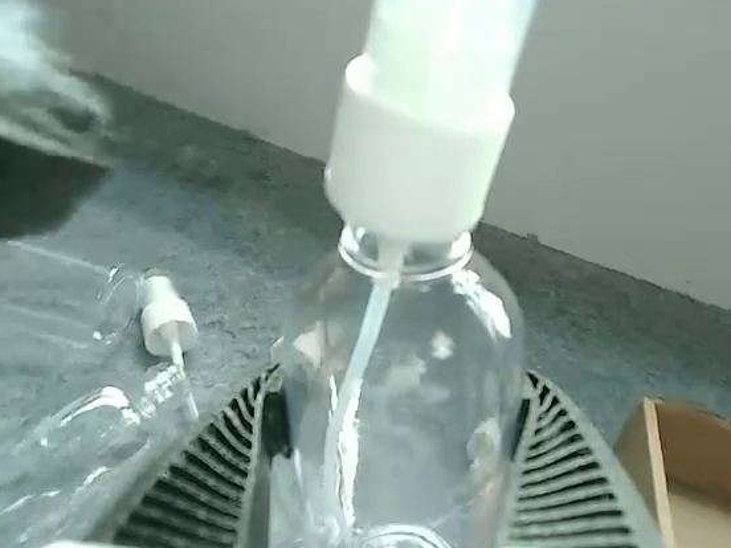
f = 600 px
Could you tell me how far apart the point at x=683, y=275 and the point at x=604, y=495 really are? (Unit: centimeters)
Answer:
Somewhere around 40.2 centimeters.
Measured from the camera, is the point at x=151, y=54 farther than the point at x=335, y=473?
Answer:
yep
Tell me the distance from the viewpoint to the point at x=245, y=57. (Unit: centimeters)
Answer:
Maybe 46.9 centimeters.
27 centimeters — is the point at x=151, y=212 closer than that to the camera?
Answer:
nope
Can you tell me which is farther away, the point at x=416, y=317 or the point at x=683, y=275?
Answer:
It's the point at x=683, y=275.
